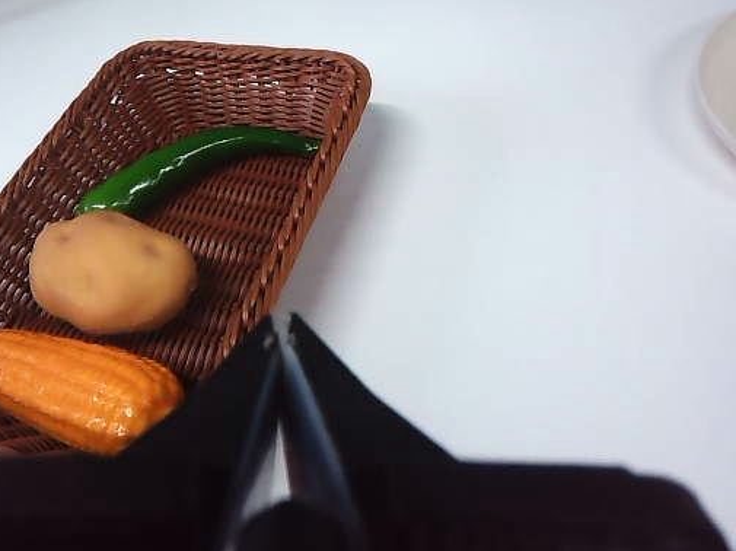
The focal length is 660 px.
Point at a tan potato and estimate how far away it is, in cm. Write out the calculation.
Position in the image: (110, 273)
Edge pixels: (35, 242), (181, 307)
Apparent size = sqrt((181 - 35)^2 + (307 - 242)^2) = 160 px
Physical size ≈ 8.5 cm
Distance = focal length * physical size / apparent size = 660 * 8.5 / 160 = 35.1 cm
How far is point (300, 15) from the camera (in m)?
0.566
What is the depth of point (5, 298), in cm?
37.9
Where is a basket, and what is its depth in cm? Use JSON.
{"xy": [245, 217], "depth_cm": 41.0}
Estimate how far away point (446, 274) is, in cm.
36.7
